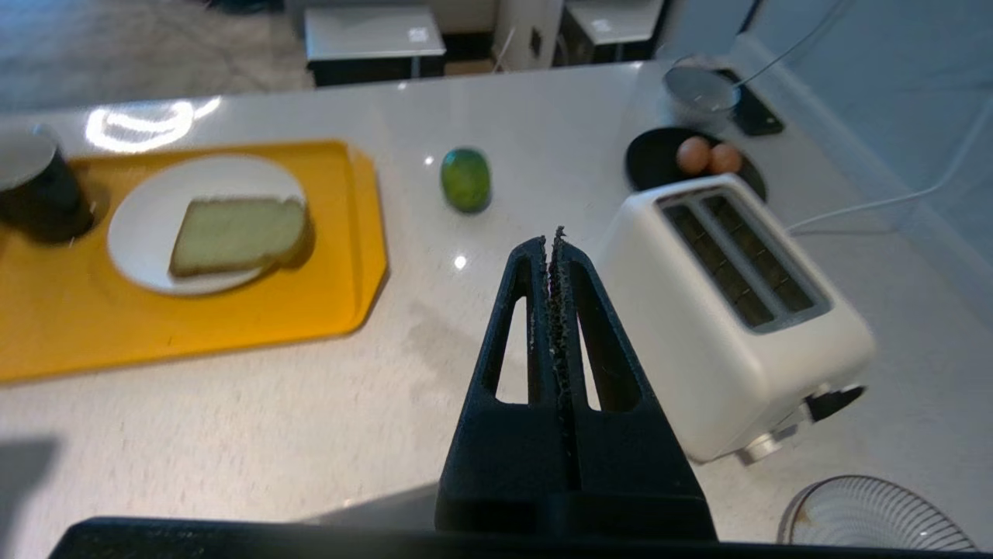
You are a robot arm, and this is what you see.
the lime seen at column 465, row 178 physical width	6.2 centimetres.
more remote of the lime seen at column 465, row 178 and the white toaster seen at column 738, row 310	The lime.
the bread seen at column 237, row 236 observed depth	53.3 centimetres.
the bread seen at column 237, row 236 real-world length	13.9 centimetres.
